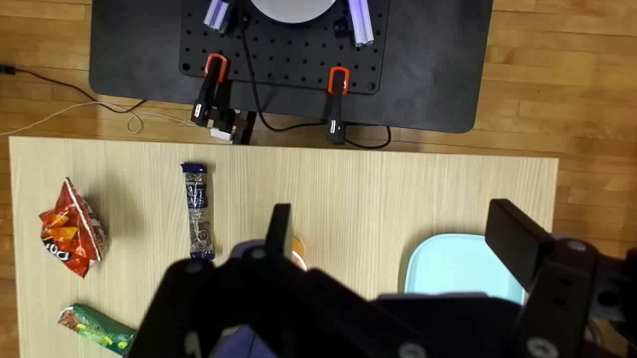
How wide do my fingers need to spread to hold the red chip bag? 107mm wide.
How far into the scene is the green-wrapped snack, counting from the camera? Around 614mm.
